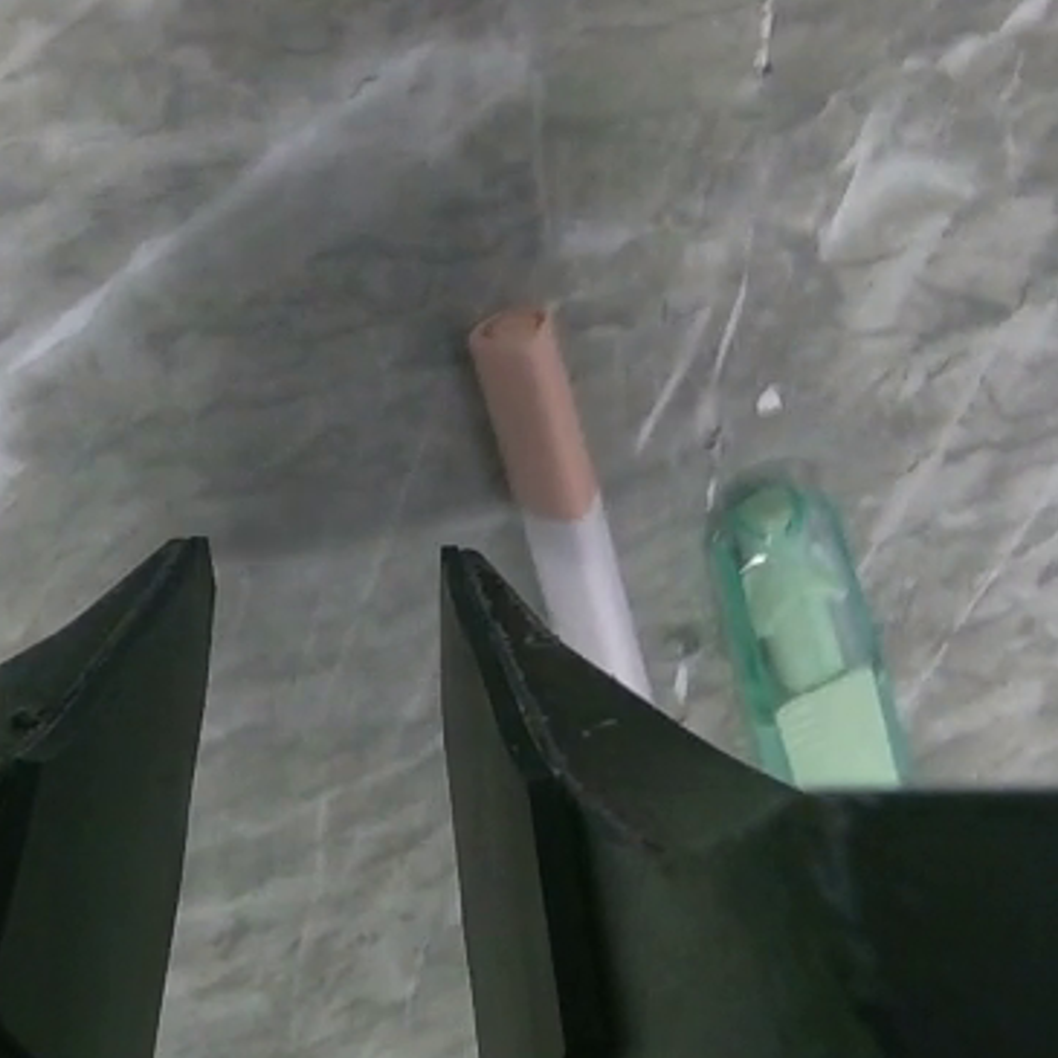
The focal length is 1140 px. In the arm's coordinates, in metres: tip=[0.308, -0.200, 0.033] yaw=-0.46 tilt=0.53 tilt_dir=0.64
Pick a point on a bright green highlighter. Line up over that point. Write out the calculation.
Bright green highlighter: pixel (795, 613)
Going straight down, the gripper lands at: (294, 495)
Error right in the picture ≈ 0.080 m
Error up in the picture ≈ -0.025 m
Picture right, in the arm's axes = (cos(yaw), sin(yaw)) = (cos(-0.46), sin(-0.46)) = (0.896, -0.444)
Picture up, in the arm's axes = (-sin(yaw), cos(yaw)) = (0.444, 0.896)
Move = error right · picture right + error up · picture up = 0.080 · (0.896, -0.444) + (-0.025) · (0.444, 0.896) = (0.061, -0.058) m
Goal = tip + move = (0.308, -0.200) + (0.061, -0.058) = (0.369, -0.258) m
Length of the move = √(0.061² + (-0.058)²) = 0.084 m
Lined up already (within 0.02 m)? 0.084 ≥ 0.02, so no
